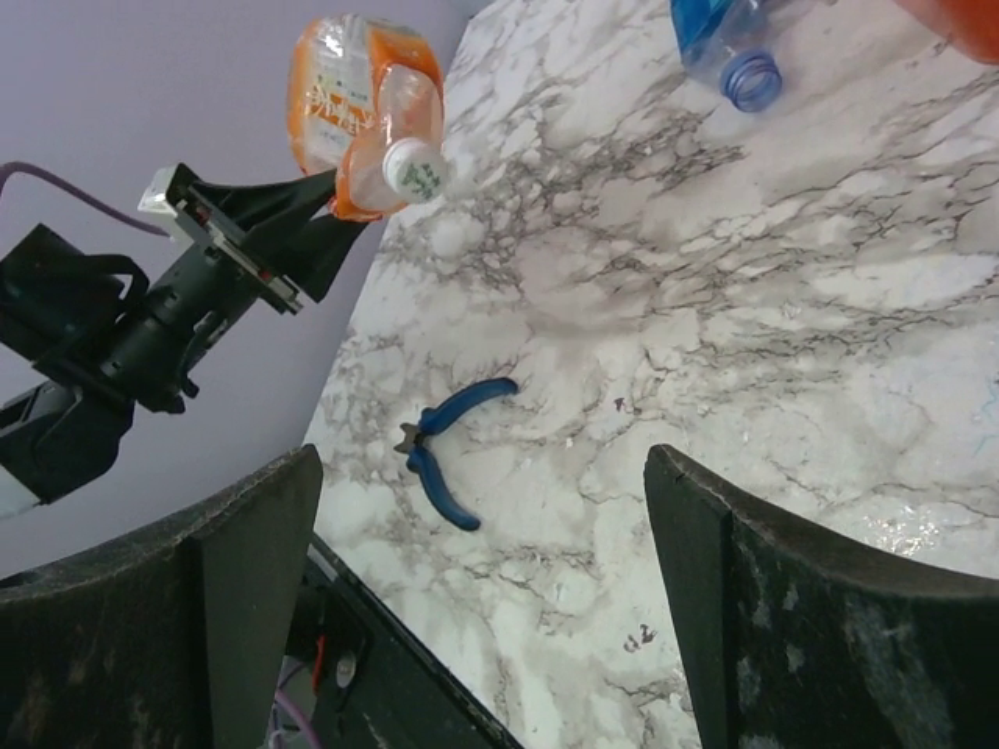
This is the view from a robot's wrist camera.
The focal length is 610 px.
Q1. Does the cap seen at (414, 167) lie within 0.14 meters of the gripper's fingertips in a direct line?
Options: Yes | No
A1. No

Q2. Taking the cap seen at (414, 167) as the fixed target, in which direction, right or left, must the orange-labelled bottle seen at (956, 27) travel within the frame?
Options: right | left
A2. left

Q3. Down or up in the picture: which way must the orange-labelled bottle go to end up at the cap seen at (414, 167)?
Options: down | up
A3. down

